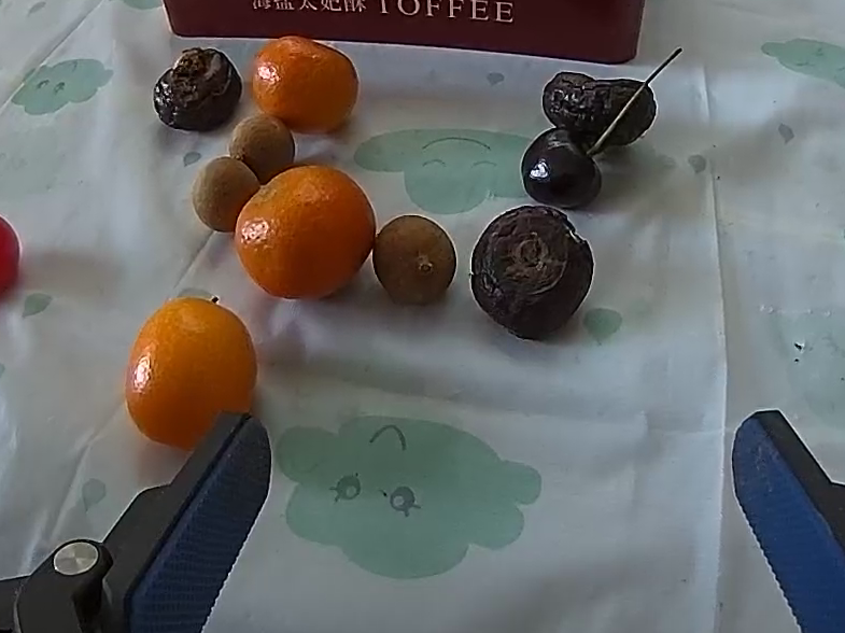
Q: Can you estimate how wide the dark wrinkled fruit at pixel (534, 268) actually is? Answer in a sentence.
A: The width across the dark wrinkled fruit at pixel (534, 268) works out to 3.5 centimeters.
Q: How far are the dark cherry at pixel (558, 171) and the dark wrinkled fruit at pixel (534, 268) from each other? Answer in a sentence.
A: Between the dark cherry at pixel (558, 171) and the dark wrinkled fruit at pixel (534, 268), the distance is 4.3 centimeters.
Q: Tell me: the dark wrinkled fruit at pixel (534, 268) or the dark cherry at pixel (558, 171), which is nearer the camera? Answer in a sentence.
A: Comparing the dark wrinkled fruit at pixel (534, 268) with the dark cherry at pixel (558, 171), the nearer to the camera is the dark wrinkled fruit.
